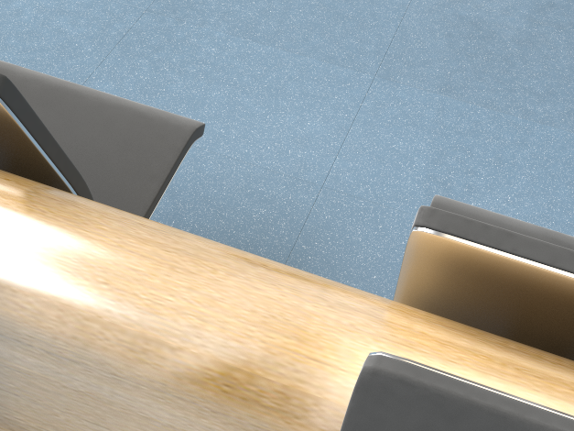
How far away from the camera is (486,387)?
689 millimetres

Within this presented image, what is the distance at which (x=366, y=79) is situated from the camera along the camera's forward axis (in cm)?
238

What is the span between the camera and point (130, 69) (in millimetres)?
2336

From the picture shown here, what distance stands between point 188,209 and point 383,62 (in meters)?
0.82

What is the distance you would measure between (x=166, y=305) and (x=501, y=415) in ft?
1.19

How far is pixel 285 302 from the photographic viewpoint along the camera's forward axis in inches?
33.6

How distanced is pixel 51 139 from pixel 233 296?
36 centimetres

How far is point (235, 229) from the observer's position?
77.2 inches

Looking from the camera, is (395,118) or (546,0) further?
(546,0)

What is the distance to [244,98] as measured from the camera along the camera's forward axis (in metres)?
2.29

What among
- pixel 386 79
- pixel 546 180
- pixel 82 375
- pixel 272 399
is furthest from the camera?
pixel 386 79

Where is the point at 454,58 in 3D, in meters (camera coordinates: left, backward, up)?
(-0.51, -2.48, 0.47)

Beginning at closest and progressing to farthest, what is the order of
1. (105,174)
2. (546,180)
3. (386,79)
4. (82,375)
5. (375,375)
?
(375,375) < (82,375) < (105,174) < (546,180) < (386,79)

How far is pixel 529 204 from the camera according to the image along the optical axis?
2.09m

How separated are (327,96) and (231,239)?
1.97 ft

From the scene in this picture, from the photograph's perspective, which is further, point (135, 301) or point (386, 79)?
point (386, 79)

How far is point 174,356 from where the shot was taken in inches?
32.9

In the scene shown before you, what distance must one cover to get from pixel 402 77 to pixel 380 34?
211 mm

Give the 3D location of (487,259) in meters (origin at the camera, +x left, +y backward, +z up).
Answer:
(-0.20, -0.81, -0.04)

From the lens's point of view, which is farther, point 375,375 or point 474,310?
point 474,310

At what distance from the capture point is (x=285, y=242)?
1.94 metres

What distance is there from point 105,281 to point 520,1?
7.32 feet

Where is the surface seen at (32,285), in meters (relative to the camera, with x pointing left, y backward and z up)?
(0.27, -0.87, -0.08)
